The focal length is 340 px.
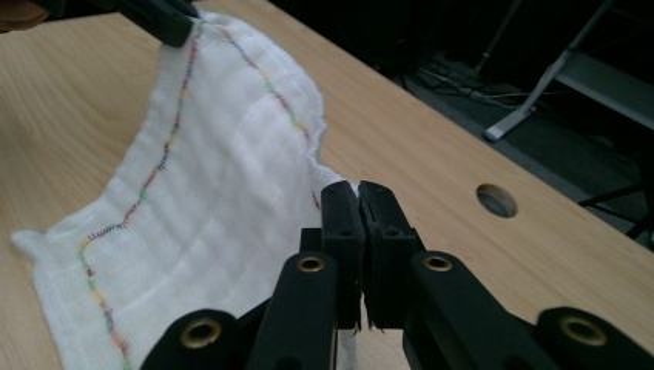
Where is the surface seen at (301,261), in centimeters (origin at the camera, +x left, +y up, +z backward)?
(0.5, -1.6, -7.1)

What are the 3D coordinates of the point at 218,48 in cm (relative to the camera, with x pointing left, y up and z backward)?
(6.7, 8.5, -20.8)

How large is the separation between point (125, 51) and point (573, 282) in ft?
1.866

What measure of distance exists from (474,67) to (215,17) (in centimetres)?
220.6

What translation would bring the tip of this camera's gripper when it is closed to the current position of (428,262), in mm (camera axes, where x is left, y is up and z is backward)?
(-13, -10, 40)

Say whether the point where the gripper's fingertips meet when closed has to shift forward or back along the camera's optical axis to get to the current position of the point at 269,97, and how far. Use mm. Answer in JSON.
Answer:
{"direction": "forward", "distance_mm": 108}

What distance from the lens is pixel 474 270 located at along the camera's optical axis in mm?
310

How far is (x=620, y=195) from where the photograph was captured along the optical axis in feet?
3.300

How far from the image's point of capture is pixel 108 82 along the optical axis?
1.237ft

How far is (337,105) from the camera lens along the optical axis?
1.432ft

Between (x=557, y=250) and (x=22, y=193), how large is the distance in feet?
1.635

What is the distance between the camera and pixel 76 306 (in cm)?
22.5

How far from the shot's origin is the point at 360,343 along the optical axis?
24.8 centimetres

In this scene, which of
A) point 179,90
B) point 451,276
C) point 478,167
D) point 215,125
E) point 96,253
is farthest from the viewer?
point 478,167

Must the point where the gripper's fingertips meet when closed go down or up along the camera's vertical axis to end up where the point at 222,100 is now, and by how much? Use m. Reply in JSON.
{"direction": "up", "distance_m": 0.057}

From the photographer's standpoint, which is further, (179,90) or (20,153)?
(20,153)

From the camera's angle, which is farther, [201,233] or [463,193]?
[463,193]

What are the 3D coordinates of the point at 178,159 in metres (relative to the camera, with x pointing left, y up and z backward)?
(0.104, 0.018, -0.235)

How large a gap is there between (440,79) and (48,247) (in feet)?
6.523

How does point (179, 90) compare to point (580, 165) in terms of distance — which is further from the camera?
point (580, 165)

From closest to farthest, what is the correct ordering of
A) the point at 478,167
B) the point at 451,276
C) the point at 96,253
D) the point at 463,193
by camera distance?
1. the point at 451,276
2. the point at 96,253
3. the point at 463,193
4. the point at 478,167

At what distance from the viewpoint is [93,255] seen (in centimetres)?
24.7

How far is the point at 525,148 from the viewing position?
1630mm

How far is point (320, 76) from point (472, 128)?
1.394 m

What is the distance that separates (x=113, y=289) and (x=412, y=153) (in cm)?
32.4

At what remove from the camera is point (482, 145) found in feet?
1.452

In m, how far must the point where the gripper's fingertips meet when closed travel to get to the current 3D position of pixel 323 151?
0.264
